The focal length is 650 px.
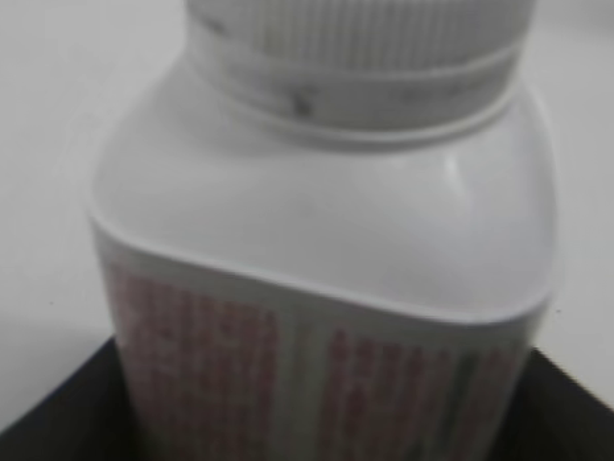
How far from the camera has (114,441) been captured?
88 mm

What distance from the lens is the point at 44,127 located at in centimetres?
23.3

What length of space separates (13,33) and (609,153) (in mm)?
254

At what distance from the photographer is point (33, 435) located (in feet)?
0.256

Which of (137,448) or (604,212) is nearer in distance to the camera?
(137,448)

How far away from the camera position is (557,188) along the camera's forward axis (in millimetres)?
229

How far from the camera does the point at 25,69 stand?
26.1cm

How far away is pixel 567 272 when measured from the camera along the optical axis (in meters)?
0.197

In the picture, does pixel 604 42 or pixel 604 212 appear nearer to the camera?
pixel 604 212

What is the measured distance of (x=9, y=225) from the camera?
0.638ft

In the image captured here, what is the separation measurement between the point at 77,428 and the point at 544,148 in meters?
0.211

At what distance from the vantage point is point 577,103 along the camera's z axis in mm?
279

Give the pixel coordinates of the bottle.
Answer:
(325,262)

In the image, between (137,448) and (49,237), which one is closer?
(137,448)

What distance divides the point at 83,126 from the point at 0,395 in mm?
114

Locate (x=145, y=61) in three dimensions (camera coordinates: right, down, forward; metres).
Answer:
(-0.071, -0.074, 0.280)

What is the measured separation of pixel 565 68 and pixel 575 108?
3.9 cm

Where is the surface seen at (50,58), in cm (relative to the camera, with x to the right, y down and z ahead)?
(-10.8, -7.3, 27.0)
